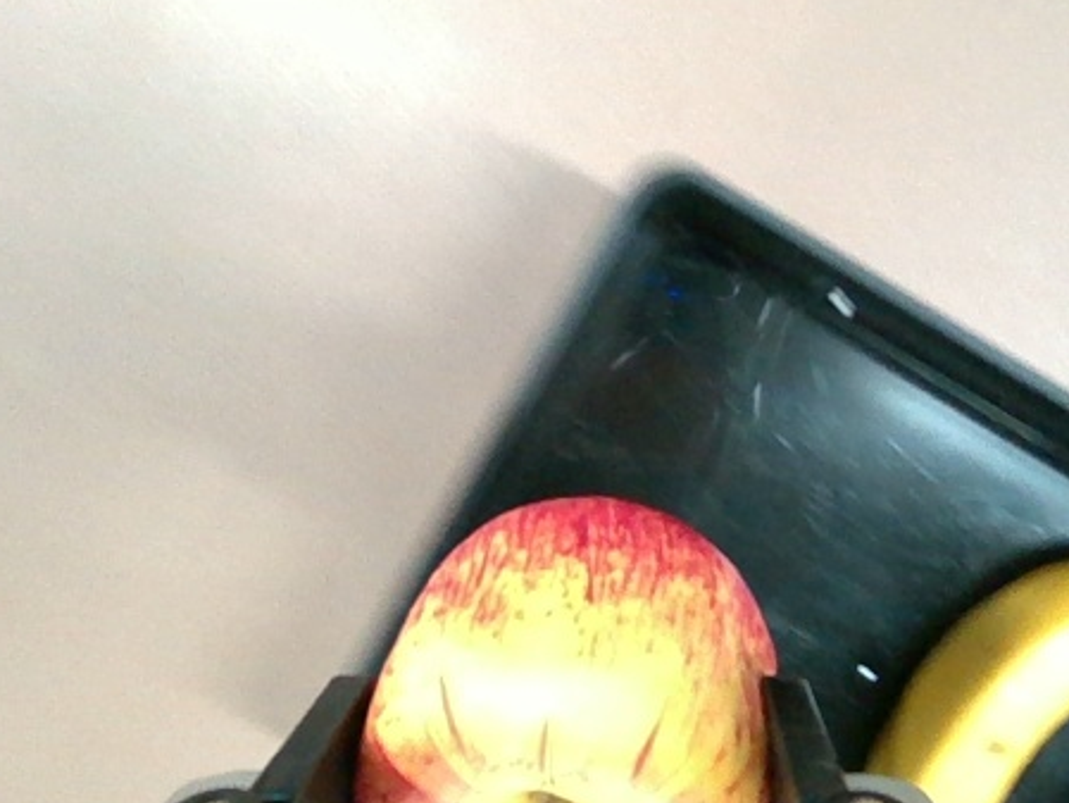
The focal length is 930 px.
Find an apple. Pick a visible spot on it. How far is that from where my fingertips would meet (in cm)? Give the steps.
Where the fingertips would meet: pixel (566, 750), depth ≈ 16.4 cm
Apple: pixel (565, 723), depth ≈ 12.6 cm
Ahead = object depth − fingertip depth = 12.6 − 16.4 = -3.8 cm
Right of the fingertips ≈ 0.2 cm
Down from the fingertips ≈ -1.8 cm
Distance = √(ahead² + right² + down²) = √((-3.8)² + 0.2² + (-1.8)²) = 4.2 cm
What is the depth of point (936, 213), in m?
0.322
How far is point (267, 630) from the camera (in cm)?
36.1
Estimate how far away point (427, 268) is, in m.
0.337
